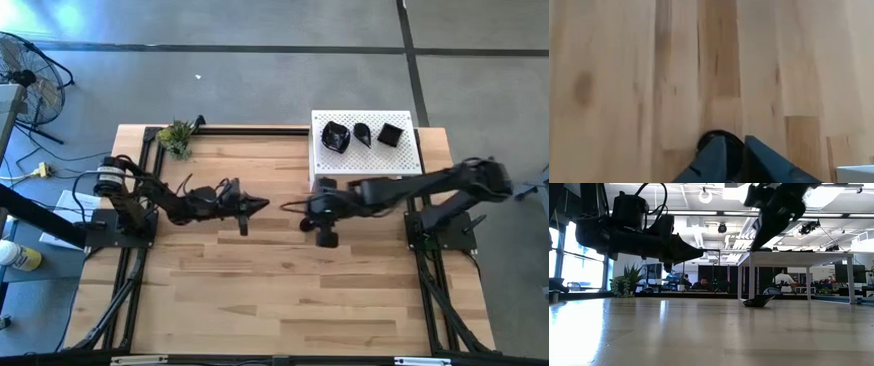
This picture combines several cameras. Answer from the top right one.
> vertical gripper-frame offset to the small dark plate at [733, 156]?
Approximately 2.8 inches down.
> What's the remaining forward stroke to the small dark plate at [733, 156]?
Approx. 4.0 inches.
